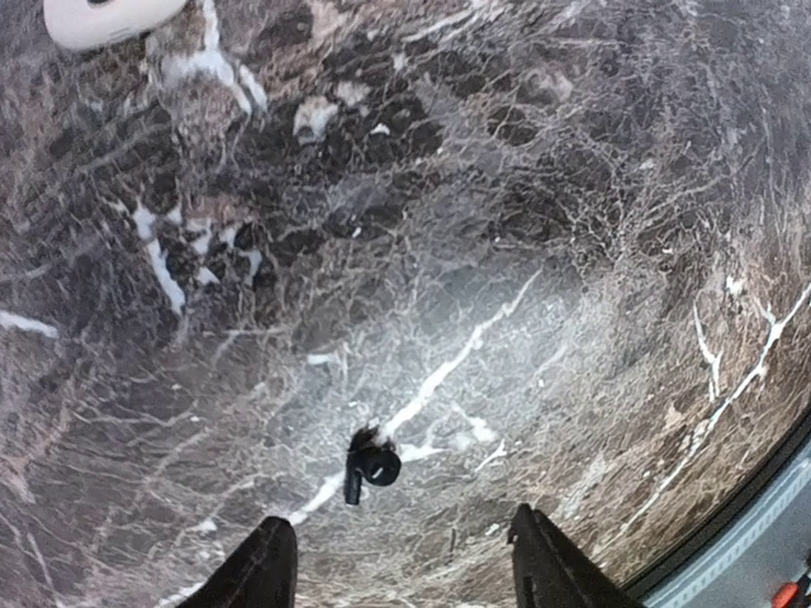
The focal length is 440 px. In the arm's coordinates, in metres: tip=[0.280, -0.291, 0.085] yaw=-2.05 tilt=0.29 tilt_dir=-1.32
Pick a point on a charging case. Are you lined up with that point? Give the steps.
Charging case: pixel (80, 24)
Spot straight below the gripper: (362, 410)
Gap right in the image ~ -0.088 m
Gap up in the image ~ 0.139 m
Image right, in the arm's axes = (cos(yaw), sin(yaw)) = (cos(-2.05), sin(-2.05)) = (-0.461, -0.887)
Image up, in the arm's axes = (-sin(yaw), cos(yaw)) = (0.887, -0.461)
Move = gap right * image right + gap up * image up = -0.088 * (-0.461, -0.887) + 0.139 * (0.887, -0.461) = (0.164, 0.014) m
New position = tip + move = (0.280, -0.291) + (0.164, 0.014) = (0.444, -0.277) m
Distance to move = sqrt(0.164**2 + 0.014**2) = 0.165 m
Lined up (within 0.02 m)? 0.165 >= 0.02, so no
